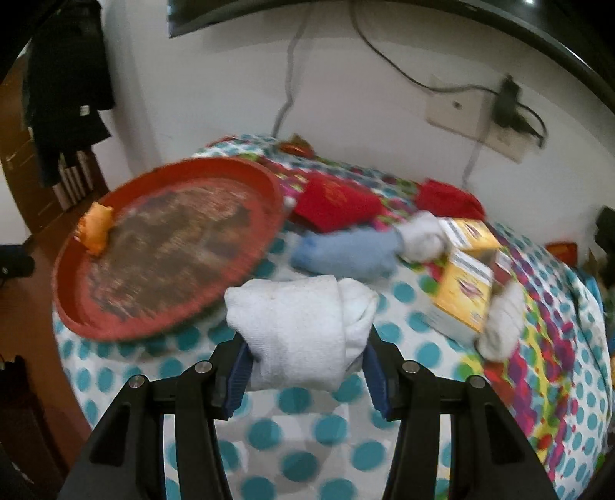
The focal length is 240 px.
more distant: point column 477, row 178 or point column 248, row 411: Point column 477, row 178.
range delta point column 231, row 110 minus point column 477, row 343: 0.284 metres.
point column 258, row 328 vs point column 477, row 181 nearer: Point column 258, row 328.
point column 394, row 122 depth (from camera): 0.313 metres.
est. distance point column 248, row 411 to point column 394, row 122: 0.411 metres.
